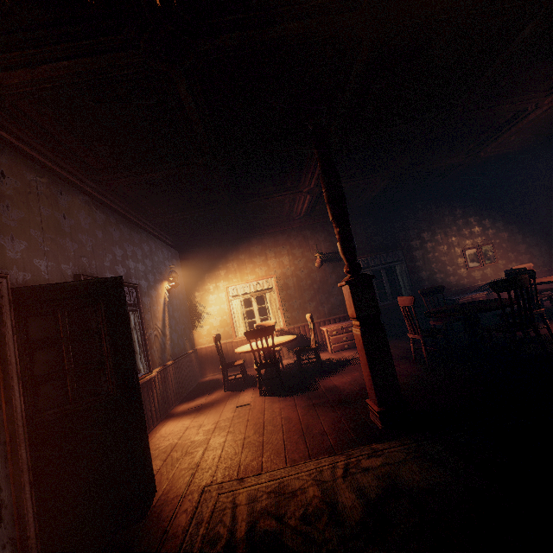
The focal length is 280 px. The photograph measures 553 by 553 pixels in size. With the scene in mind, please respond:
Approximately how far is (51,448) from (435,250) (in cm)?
942

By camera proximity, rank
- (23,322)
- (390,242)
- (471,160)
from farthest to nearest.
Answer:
(390,242) → (471,160) → (23,322)

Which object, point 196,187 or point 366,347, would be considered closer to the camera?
point 366,347

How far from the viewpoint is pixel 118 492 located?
2.58 metres

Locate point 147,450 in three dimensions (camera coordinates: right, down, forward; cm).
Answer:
(-129, 174, 276)

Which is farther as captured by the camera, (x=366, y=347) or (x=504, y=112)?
(x=504, y=112)

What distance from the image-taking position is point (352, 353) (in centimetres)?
678

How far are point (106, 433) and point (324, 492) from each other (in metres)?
2.05

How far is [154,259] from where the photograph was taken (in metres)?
6.27

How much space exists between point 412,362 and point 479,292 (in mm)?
4432

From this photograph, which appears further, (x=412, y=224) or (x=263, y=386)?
(x=412, y=224)

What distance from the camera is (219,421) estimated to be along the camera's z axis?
4.26 m

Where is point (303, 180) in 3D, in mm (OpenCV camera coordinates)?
(564, -1998, 5734)

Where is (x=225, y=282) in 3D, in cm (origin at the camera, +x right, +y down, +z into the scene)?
(-150, 19, 821)

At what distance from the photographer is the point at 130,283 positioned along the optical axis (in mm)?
4711

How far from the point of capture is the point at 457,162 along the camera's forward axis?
665cm

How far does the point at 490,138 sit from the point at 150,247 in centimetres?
759

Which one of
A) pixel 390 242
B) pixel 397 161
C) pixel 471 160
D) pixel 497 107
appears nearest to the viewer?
pixel 497 107

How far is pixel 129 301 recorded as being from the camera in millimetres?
4582

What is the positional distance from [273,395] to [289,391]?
28 centimetres

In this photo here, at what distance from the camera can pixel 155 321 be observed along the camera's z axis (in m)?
5.60

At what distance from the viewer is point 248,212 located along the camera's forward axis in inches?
273

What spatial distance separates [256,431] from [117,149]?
161 inches
